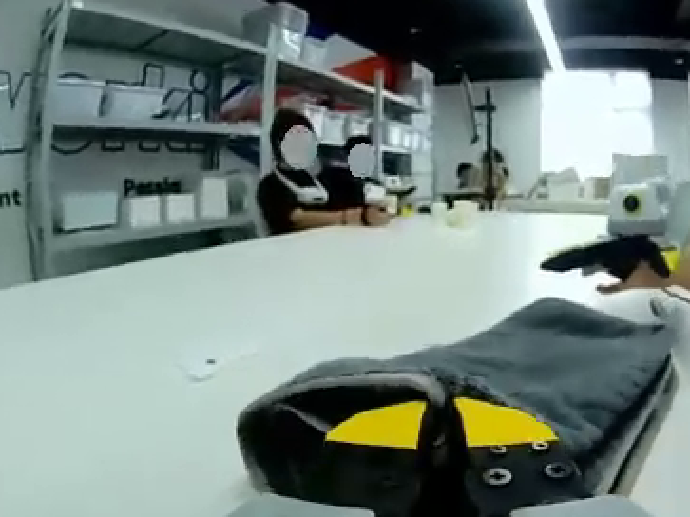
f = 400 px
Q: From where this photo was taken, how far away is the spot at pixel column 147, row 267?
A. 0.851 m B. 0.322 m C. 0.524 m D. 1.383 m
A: A
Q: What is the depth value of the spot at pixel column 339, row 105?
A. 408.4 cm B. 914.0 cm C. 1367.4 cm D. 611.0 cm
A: A
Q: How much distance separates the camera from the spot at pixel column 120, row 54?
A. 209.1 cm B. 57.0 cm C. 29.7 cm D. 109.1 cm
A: A
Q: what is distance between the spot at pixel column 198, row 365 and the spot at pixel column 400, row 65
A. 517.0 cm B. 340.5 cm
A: A
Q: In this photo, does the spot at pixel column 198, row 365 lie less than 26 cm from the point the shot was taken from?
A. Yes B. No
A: B
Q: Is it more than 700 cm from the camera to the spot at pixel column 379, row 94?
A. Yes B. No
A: B
